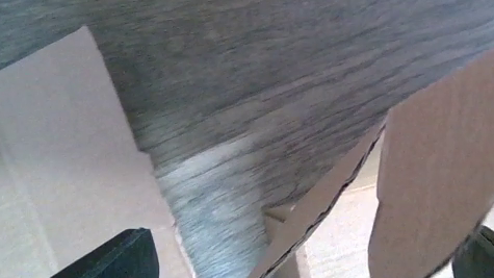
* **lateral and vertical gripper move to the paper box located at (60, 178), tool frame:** left: 10.6 centimetres and down: 3.2 centimetres
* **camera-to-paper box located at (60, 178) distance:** 17.5 centimetres
